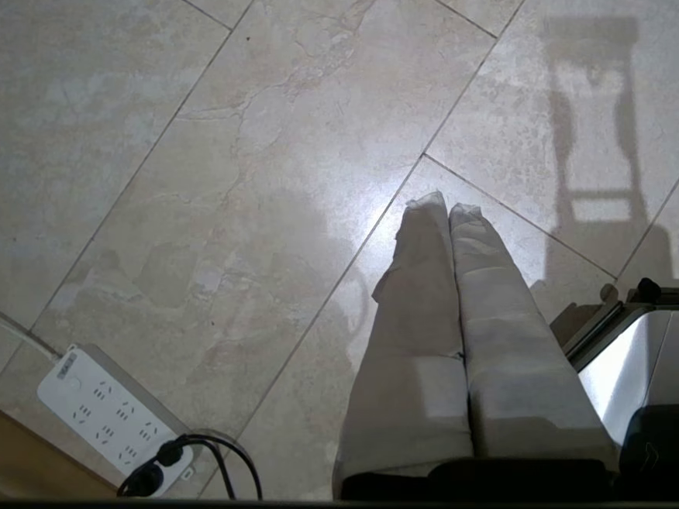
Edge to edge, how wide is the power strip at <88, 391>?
9.9 cm
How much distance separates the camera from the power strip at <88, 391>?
68.4 cm
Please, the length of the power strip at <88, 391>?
18.3 cm
